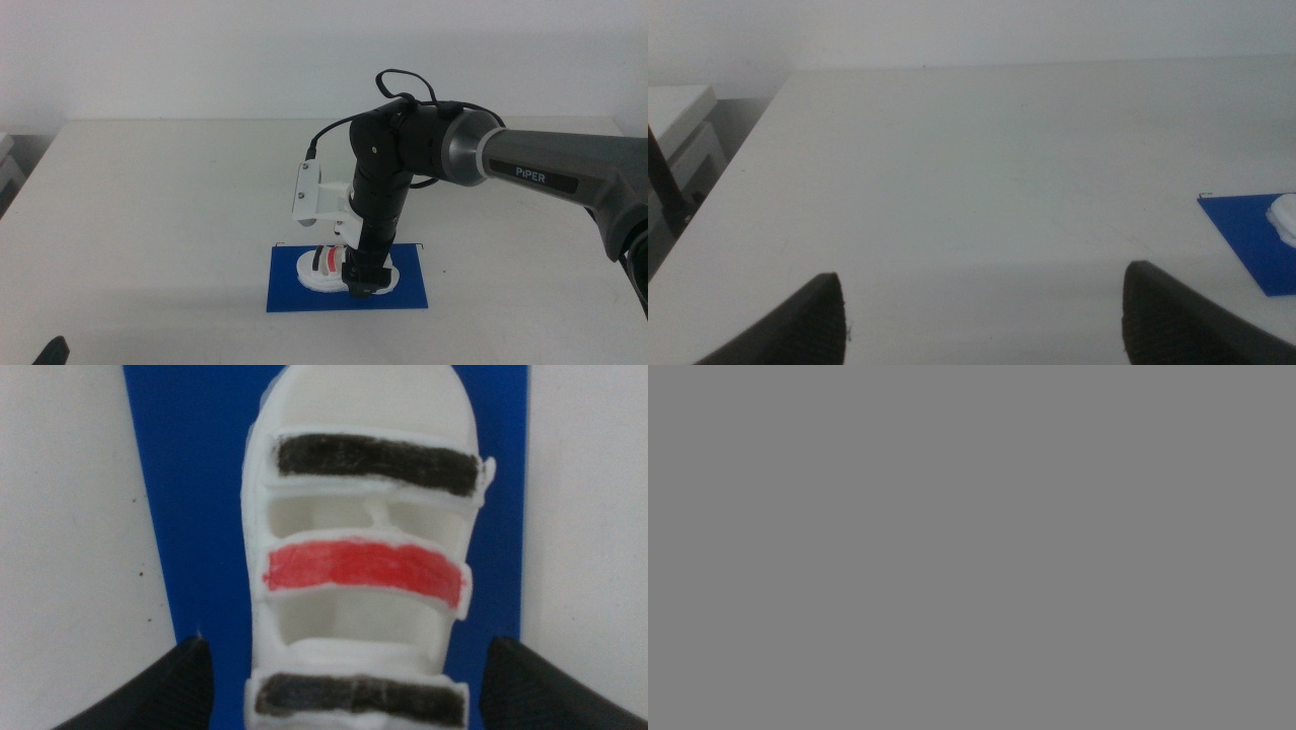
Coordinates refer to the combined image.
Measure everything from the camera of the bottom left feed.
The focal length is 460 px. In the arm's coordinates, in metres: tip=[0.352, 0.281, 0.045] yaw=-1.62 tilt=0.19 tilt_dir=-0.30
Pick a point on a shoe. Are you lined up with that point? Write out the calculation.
Shoe: at (366, 567)
Going straight down, the gripper lands at: (344, 645)
Offset right in the image ≈ 0.000 m
Offset up in the image ≈ 0.032 m
Image right, in the arm's axes = (cos(yaw), sin(yaw)) = (cos(-1.62), sin(-1.62)) = (-0.049, -0.999)
Image up, in the arm's axes = (-sin(yaw), cos(yaw)) = (0.999, -0.049)
Move = offset right · image right + offset up · image up = 0.000 · (-0.049, -0.999) + 0.032 · (0.999, -0.049) = (0.032, -0.002) m
New position = tip + move = (0.352, 0.281) + (0.032, -0.002) = (0.384, 0.279) m
Distance to move = √(0.032² + (-0.002)²) = 0.032 m
Lined up (within 0.02 m)? 0.032 ≥ 0.02, so no
